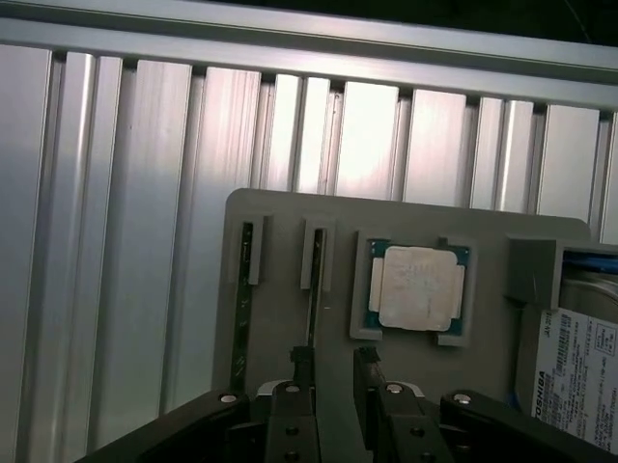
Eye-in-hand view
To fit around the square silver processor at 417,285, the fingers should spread 46 millimeters.
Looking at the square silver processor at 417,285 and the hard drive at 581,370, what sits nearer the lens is the hard drive.
